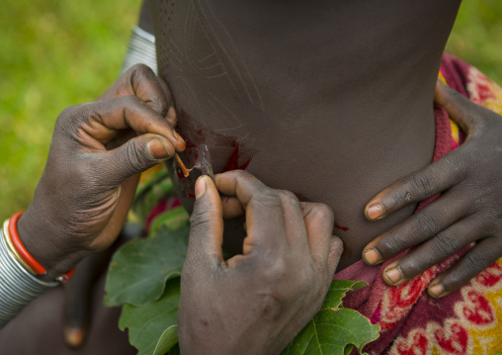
- Let me know the length of the orange beaded bracelet at (27, 253). (Unit: cm)
- ~5.9 centimeters
- From this vantage point, how far off is the green leaf at (145, 267) in cm?
- ~56.2 centimeters
